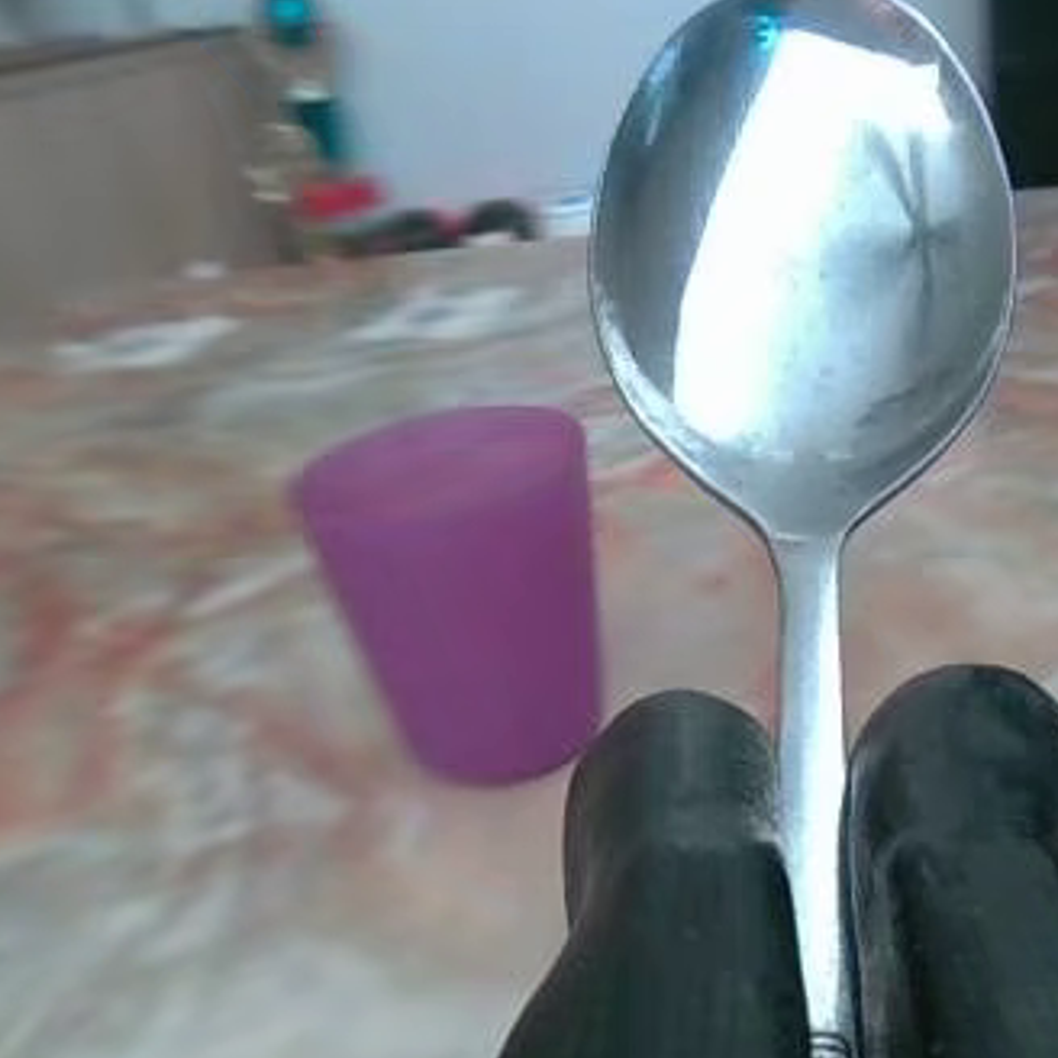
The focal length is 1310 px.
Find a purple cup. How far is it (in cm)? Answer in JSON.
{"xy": [453, 585], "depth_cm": 26.7}
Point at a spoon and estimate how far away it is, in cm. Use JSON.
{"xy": [808, 230], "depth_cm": 11.8}
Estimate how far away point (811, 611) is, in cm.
11.3
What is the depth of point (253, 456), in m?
0.53
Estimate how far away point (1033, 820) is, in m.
0.08
